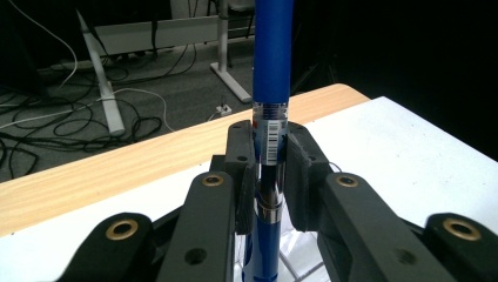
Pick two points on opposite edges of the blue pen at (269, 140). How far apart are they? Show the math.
True size: about 1.2 cm
Opposite edges: (253, 140), (285, 141)
Apparent size = sqrt((285 - 253)^2 + (141 - 140)^2) = 32 px
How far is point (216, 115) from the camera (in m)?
1.474
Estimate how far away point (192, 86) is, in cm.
168.1
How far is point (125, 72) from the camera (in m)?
1.735
